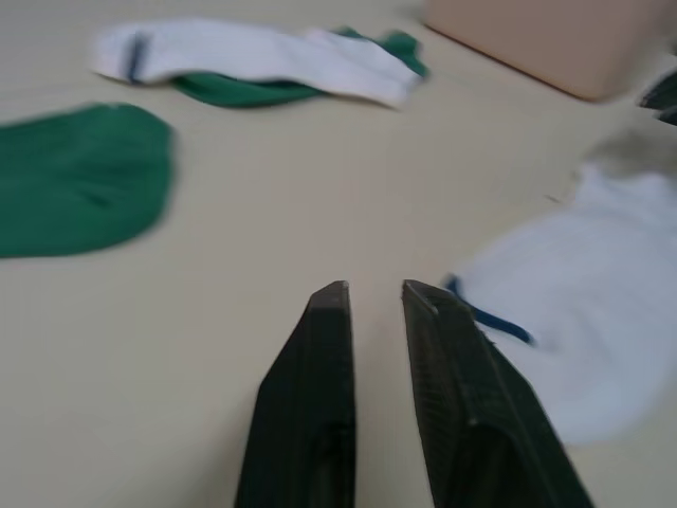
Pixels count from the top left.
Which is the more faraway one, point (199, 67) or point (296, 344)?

The more distant is point (199, 67).

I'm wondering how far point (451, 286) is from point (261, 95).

I'd say 17.1 centimeters.

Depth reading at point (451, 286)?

Around 17.1 centimeters.

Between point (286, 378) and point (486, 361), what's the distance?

~3.1 centimeters

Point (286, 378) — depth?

Point (286, 378) sits about 6.4 centimeters away.

